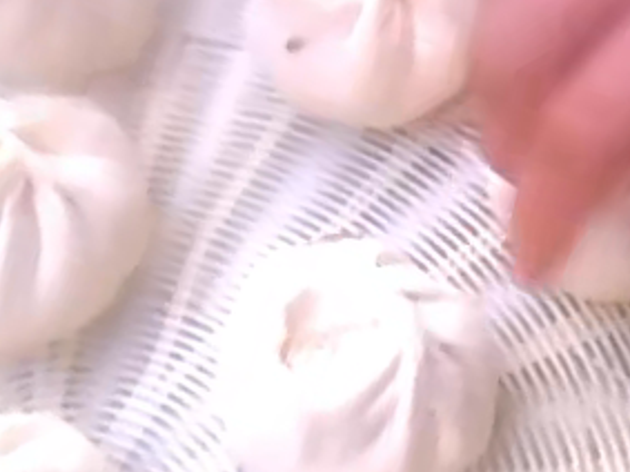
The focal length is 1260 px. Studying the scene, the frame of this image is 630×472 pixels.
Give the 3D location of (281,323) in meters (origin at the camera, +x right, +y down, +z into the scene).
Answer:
(-0.008, 0.020, 0.294)

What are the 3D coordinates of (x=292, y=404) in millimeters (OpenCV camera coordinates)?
(-5, 38, 287)

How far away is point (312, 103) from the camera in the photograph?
361 millimetres

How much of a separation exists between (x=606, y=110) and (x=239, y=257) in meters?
0.154

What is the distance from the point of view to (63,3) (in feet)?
1.197

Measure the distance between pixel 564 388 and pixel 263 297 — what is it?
0.273 feet

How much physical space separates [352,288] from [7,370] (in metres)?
0.096

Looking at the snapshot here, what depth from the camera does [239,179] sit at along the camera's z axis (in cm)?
37.0

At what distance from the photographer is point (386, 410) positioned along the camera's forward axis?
11.29 inches

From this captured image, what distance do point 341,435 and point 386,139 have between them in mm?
110

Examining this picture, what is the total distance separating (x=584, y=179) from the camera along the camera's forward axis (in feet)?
0.778

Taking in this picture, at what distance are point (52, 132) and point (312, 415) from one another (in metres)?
0.106

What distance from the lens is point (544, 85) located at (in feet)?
0.752

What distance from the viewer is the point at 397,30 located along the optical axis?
1.129 ft

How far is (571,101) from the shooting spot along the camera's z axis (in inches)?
8.97

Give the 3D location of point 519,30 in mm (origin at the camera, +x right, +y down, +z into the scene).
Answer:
(39, -39, 236)

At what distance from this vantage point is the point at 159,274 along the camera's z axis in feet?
1.163
